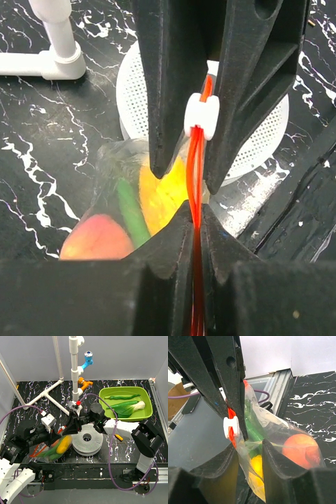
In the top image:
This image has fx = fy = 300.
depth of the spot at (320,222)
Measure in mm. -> 387
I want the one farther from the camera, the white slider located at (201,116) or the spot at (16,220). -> spot at (16,220)
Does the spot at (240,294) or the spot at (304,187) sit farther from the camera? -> spot at (304,187)
